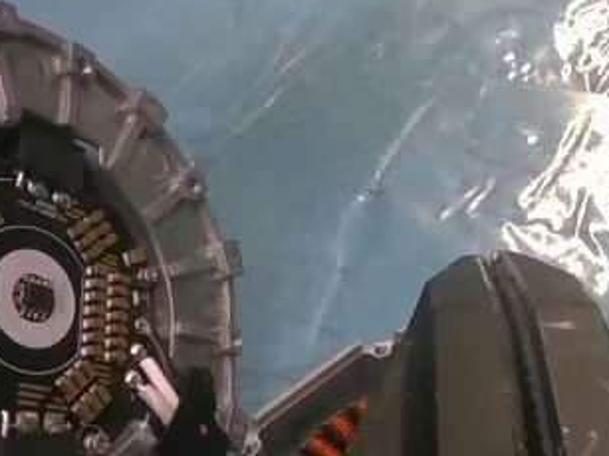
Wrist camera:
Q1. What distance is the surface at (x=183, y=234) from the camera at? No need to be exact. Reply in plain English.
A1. The range from the camera to the surface at (x=183, y=234) is 15cm.

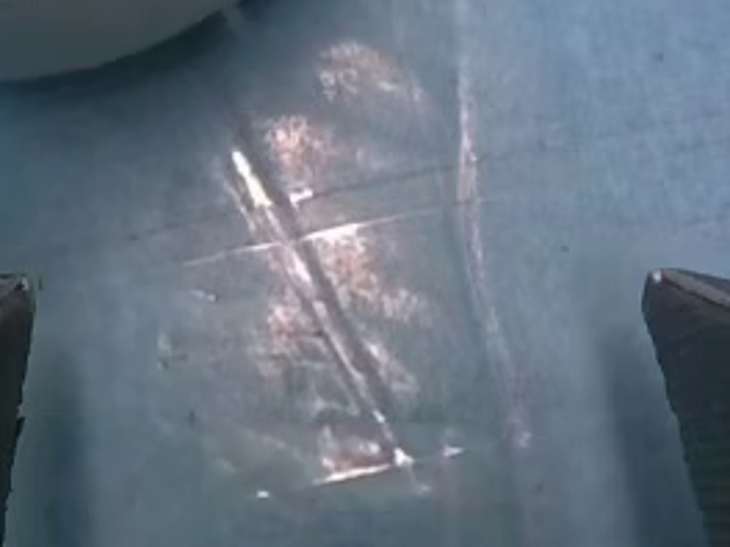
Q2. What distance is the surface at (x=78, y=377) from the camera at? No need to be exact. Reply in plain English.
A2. The range from the camera to the surface at (x=78, y=377) is 12cm.

